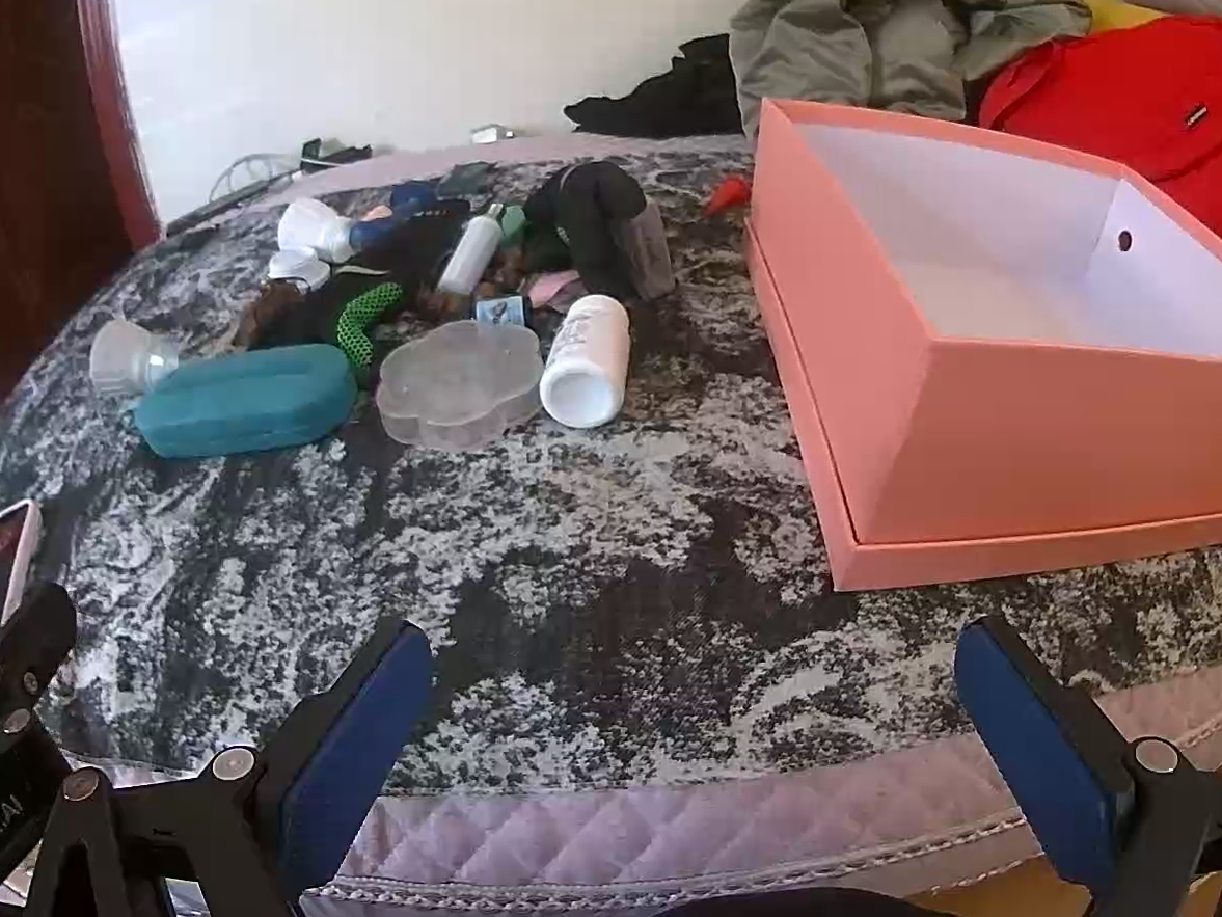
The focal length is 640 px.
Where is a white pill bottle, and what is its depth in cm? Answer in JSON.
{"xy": [587, 360], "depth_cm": 32.2}
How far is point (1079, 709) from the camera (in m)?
0.07
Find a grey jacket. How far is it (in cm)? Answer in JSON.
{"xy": [899, 15], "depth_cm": 55.3}
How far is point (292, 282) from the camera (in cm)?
43.5
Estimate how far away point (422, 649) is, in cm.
10.1
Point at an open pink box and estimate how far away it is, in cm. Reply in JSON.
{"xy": [1039, 351], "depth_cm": 18.0}
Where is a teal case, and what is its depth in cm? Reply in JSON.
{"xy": [244, 398], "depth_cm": 26.7}
